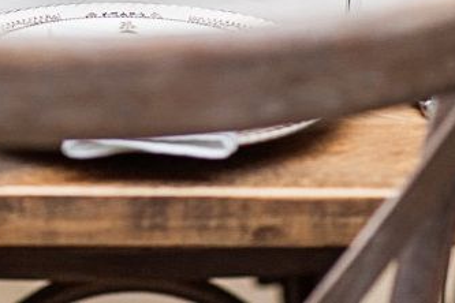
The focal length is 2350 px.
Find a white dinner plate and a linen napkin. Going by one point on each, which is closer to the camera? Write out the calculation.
White dinner plate: pixel (127, 25), depth ≈ 170.2 cm
Linen napkin: pixel (156, 146), depth ≈ 151.2 cm
Comparison: 151.2 < 170.2
Closer: linen napkin
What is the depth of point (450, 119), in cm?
132.8
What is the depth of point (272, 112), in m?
1.271
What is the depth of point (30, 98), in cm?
124.4
